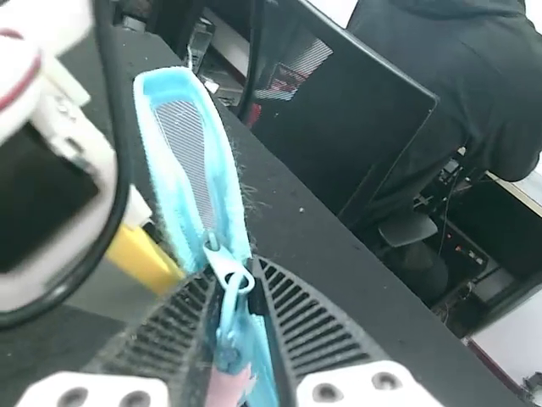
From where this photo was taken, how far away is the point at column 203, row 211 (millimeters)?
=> 139 mm
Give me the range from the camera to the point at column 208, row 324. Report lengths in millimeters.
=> 102 mm
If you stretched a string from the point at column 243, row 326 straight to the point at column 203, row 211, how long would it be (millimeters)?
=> 43 mm
